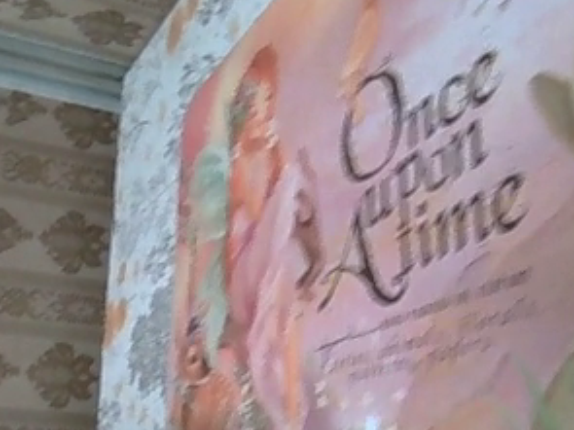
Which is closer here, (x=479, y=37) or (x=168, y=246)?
(x=479, y=37)

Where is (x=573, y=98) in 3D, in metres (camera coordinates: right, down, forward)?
(0.049, -0.020, 0.137)

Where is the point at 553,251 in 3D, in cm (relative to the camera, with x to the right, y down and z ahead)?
(4.5, 0.7, 13.3)

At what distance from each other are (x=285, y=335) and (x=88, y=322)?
611mm

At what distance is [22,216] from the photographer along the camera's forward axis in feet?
2.554

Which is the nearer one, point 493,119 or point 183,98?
point 493,119

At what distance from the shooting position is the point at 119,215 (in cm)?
71.2

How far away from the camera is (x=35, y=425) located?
0.730 m

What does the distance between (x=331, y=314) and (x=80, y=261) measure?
64.5cm

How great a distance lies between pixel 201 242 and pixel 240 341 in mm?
52

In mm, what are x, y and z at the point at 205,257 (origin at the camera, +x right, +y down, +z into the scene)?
(-29, 15, 271)

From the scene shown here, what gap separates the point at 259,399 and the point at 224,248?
5.8 centimetres

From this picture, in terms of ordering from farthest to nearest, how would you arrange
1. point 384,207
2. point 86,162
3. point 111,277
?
point 86,162, point 111,277, point 384,207

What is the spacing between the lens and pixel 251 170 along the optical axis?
0.250m

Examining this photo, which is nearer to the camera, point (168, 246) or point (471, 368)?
point (471, 368)

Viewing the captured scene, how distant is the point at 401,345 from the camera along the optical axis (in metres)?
0.167

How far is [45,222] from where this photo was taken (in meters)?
0.789

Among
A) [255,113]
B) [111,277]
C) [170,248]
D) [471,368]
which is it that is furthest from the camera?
[111,277]

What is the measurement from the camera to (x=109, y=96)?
32.96 inches

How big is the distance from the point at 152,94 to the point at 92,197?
0.192 meters

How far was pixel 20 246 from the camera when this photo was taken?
770 millimetres

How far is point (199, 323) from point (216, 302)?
0.015 meters

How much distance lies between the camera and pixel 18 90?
80.8cm
